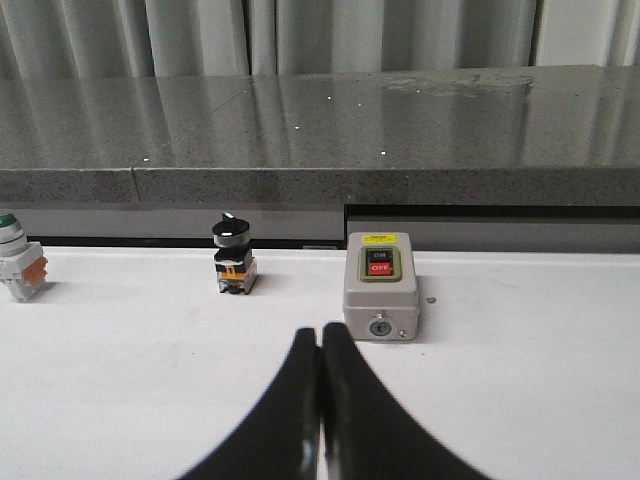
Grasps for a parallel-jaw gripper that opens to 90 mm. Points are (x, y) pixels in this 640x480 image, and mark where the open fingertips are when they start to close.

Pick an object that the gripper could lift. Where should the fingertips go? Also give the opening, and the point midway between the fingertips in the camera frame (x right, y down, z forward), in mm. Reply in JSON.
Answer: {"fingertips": [[333, 287], [425, 288]], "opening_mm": 79, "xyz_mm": [54, 52, 429]}

